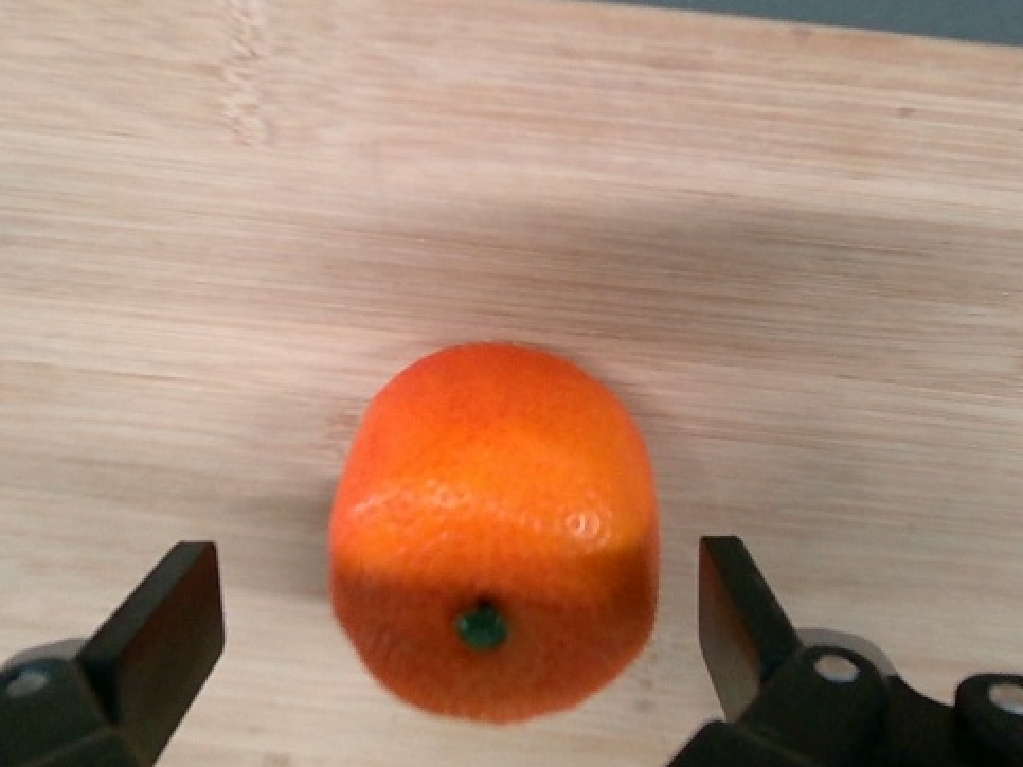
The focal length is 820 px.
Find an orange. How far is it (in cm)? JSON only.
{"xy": [496, 515], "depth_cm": 14.1}
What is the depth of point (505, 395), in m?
0.158
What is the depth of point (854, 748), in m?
0.091
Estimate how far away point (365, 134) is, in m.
0.171
